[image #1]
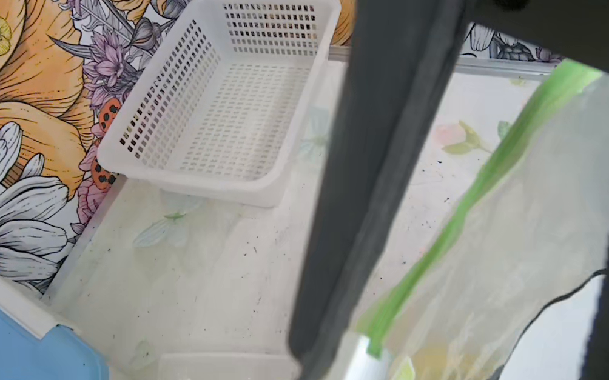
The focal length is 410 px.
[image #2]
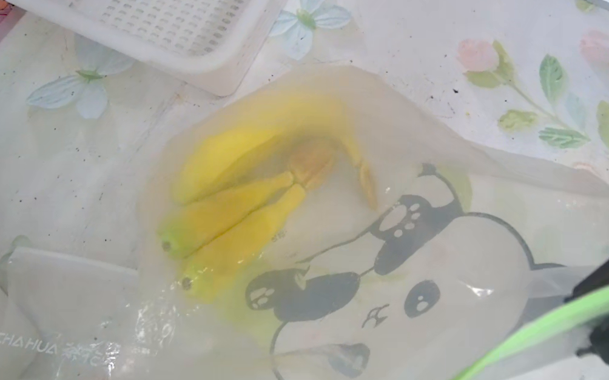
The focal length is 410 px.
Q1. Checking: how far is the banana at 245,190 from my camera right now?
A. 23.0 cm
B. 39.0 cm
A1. B. 39.0 cm

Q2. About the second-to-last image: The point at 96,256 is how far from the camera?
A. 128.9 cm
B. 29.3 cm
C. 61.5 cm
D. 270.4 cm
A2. C. 61.5 cm

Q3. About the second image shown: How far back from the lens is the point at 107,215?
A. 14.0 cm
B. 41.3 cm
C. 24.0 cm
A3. B. 41.3 cm

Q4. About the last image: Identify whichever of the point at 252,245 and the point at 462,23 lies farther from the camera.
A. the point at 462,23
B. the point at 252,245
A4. A. the point at 462,23

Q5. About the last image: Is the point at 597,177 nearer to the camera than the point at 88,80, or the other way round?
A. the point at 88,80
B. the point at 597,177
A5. B. the point at 597,177

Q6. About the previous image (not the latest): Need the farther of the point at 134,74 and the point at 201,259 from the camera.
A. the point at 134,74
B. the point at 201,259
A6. A. the point at 134,74

